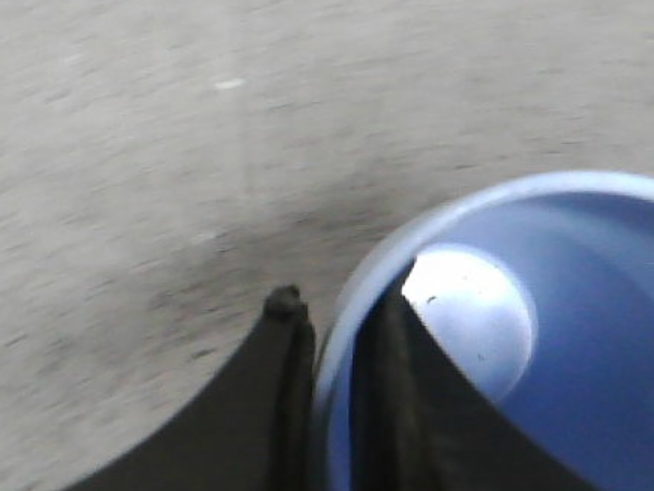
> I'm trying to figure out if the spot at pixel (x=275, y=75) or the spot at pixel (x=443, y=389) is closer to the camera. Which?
The spot at pixel (x=443, y=389)
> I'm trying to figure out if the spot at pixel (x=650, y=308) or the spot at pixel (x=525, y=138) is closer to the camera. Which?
The spot at pixel (x=650, y=308)
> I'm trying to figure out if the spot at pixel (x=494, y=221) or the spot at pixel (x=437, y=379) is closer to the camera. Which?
The spot at pixel (x=437, y=379)
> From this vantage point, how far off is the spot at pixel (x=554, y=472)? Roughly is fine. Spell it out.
Seven centimetres
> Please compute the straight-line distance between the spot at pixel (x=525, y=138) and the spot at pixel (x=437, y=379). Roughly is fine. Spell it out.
Twenty centimetres
